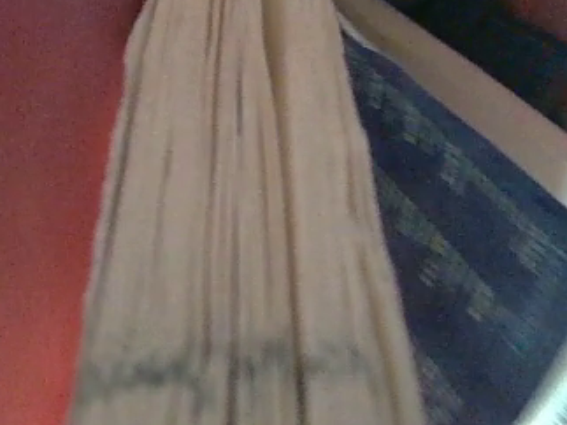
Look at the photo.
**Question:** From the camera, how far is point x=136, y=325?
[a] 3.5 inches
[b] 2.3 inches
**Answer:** [b]

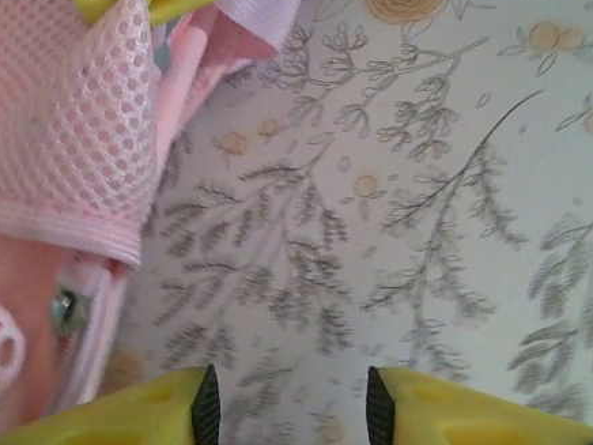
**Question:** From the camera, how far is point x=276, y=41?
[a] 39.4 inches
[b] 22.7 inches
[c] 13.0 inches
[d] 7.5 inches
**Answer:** [d]

